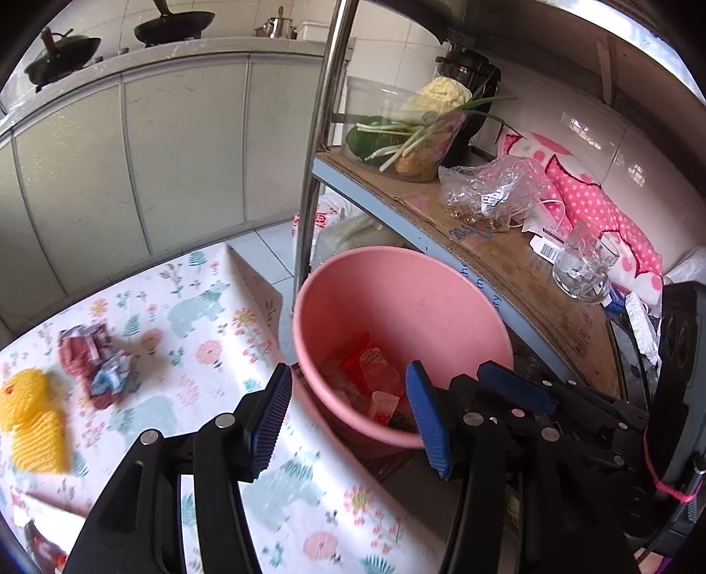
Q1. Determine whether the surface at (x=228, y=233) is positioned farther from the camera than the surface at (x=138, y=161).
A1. yes

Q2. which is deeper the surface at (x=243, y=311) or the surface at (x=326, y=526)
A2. the surface at (x=243, y=311)

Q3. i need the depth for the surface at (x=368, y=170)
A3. 41.7 centimeters

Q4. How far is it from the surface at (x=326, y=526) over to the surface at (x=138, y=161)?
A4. 93.4 centimeters

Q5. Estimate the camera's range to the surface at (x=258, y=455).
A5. 7.0 centimeters

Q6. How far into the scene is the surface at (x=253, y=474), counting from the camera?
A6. 6.4 centimeters

